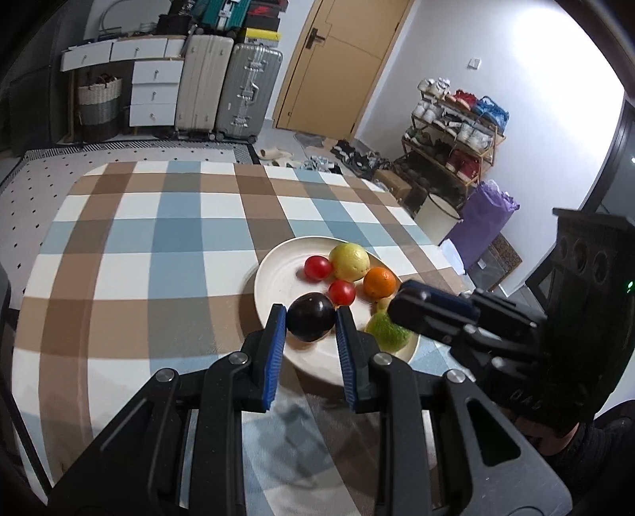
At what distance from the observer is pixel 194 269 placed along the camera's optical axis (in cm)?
24.7

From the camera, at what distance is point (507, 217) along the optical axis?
1035mm

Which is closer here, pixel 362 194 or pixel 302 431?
pixel 302 431

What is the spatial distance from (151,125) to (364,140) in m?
2.09

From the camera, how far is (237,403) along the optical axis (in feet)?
0.21

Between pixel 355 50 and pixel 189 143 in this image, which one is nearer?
pixel 189 143

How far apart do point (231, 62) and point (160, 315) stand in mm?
1642

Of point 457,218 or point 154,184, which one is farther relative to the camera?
point 457,218

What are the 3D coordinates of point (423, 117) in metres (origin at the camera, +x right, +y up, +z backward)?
(0.780, 0.914, -1.390)

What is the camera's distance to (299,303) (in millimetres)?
120

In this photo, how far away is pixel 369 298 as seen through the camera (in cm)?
30.0

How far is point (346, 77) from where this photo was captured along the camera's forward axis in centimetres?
195.4

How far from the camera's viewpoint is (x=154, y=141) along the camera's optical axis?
1.28 meters

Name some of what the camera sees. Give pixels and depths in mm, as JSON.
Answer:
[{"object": "checked tablecloth", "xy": [159, 246], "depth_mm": 248}, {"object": "plate", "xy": [274, 278], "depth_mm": 265}, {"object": "lemon", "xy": [350, 261], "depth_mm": 279}, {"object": "door", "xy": [337, 64], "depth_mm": 1821}, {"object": "green fruit", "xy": [387, 332], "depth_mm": 219}, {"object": "dark plum", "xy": [310, 322], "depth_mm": 115}]

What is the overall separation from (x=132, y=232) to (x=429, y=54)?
8.305 feet

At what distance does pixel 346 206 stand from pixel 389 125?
2113 millimetres

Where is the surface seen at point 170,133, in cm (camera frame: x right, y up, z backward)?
(-97.3, 79.9, -135.8)

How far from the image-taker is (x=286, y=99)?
1.96m
